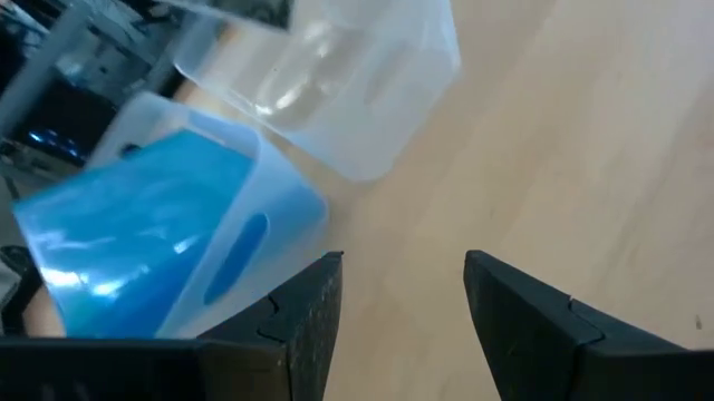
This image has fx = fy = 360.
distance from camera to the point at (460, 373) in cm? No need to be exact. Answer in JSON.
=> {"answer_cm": 18}
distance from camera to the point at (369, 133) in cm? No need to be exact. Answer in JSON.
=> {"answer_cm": 28}
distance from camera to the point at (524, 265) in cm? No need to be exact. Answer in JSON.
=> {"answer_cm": 19}
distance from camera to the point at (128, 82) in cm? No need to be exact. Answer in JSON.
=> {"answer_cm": 278}
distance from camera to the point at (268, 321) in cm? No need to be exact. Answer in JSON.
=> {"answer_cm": 6}
